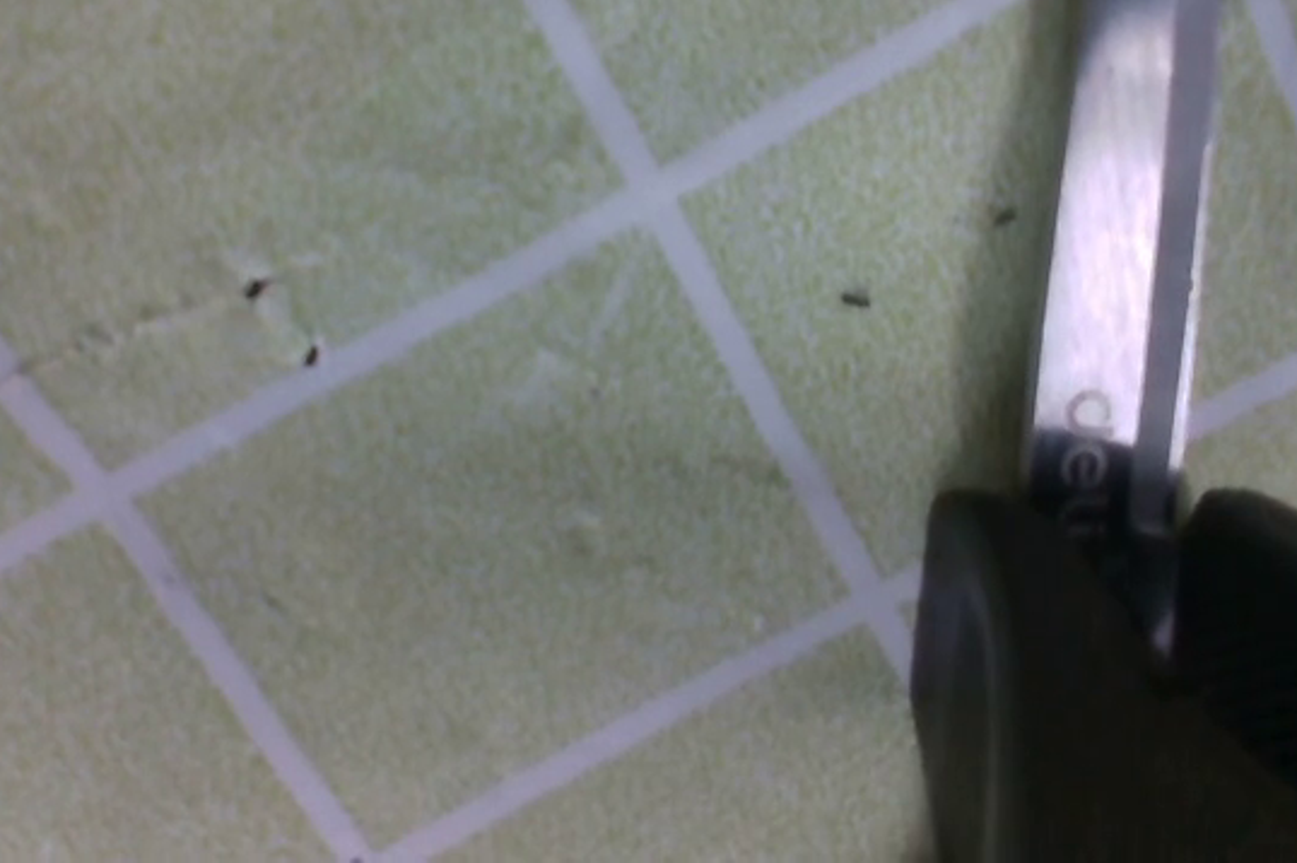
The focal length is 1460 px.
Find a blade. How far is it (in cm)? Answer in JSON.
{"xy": [1117, 338], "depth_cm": 11.5}
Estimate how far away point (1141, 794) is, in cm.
6.9
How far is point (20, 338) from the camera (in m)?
0.112
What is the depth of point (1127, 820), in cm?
6.7
